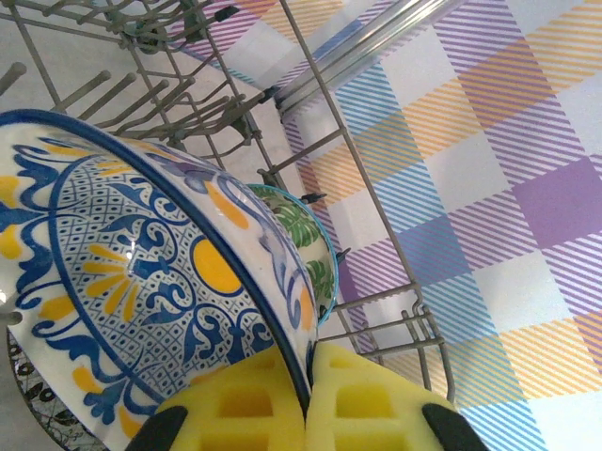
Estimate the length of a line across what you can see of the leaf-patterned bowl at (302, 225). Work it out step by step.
Actual span: about 8.9 cm
Edges: (277, 188), (335, 302)
Span in the image = sqrt((335 - 277)^2 + (302 - 188)^2) = 128 px
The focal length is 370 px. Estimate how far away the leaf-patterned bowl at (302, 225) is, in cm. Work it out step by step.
Depth = focal length * actual span / span in the image = 370 * 8.9 / 128 = 25.7 cm
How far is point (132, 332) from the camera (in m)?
0.143
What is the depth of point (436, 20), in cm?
53.6
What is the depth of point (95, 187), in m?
0.118
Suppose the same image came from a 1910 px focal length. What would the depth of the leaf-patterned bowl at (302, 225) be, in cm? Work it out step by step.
Depth = focal length * actual span / span in the image = 1910 * 8.9 / 128 = 132.8 cm
